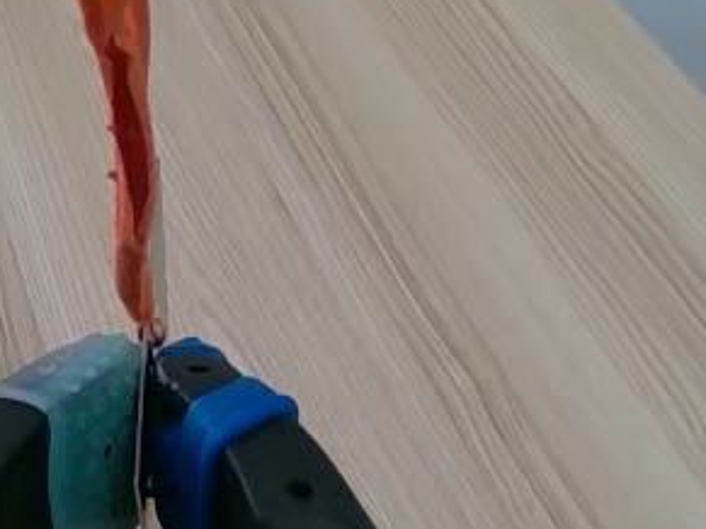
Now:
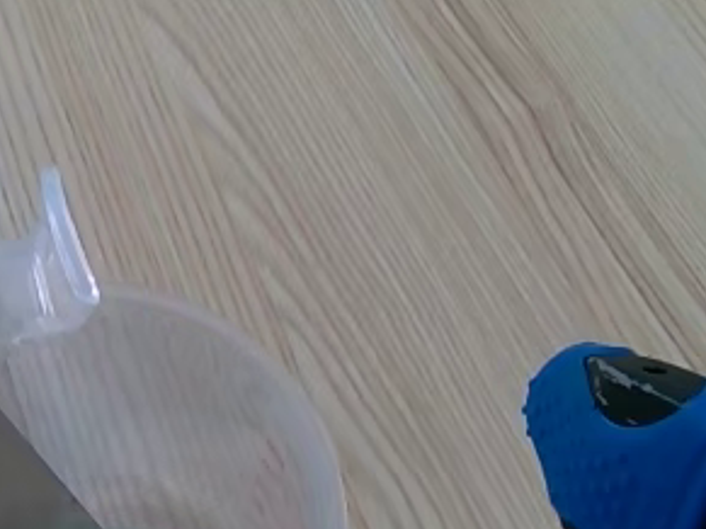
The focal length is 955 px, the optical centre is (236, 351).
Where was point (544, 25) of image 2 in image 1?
[486, 317]
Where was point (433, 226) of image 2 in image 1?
[408, 472]
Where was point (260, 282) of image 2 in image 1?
hidden
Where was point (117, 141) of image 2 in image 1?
hidden
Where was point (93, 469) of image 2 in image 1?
out of view
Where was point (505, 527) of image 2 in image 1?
out of view
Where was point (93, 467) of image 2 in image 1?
out of view
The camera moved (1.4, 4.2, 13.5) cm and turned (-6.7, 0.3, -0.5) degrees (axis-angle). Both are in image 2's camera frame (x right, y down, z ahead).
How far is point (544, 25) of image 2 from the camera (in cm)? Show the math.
In image 1: (486, 317)
Lens distortion: small
Without the rotation = (486, 317) rotated by (6.7, -0.3, 0.5) degrees = (484, 207)
Disparity in y = 207 - 25 = 182 px
Pixels from centre = 207 - 351 = -144 px
Depth = (focal length * move down - pixels from centre * move ahead) / disparity = (955 * 4.2 - (-144) * 13.5) / 182 = (4011 - (-1944)) / 182 = 5955 / 182 = 32.7 cm
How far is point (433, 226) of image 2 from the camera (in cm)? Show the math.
In image 1: (408, 472)
Lens distortion: small
Without the rotation = (408, 472) rotated by (6.7, -0.3, 0.5) degrees = (401, 361)
Disparity in y = 361 - 226 = 135 px
Pixels from centre = 361 - 351 = 10 px
Depth = (focal length * move down - pixels from centre * move ahead) / disparity = (955 * 4.2 - 10 * 13.5) / 135 = (4011 - 135) / 135 = 3876 / 135 = 28.7 cm
